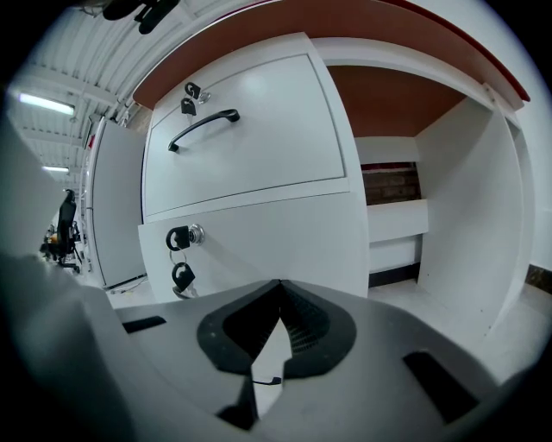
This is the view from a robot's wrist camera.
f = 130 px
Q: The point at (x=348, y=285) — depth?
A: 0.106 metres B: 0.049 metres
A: A
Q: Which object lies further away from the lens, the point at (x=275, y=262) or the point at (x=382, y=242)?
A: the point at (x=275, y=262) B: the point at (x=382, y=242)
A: B
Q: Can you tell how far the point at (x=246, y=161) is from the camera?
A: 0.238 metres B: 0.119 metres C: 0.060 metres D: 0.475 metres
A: B
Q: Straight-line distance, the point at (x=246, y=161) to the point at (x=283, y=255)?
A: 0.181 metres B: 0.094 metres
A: B
